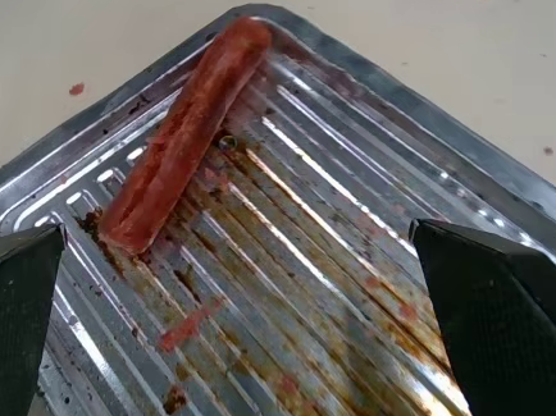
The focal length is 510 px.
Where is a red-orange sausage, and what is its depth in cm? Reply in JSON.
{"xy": [150, 193], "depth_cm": 14.1}
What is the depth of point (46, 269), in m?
0.090
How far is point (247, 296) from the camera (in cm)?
13.6
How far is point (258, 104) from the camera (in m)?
0.165
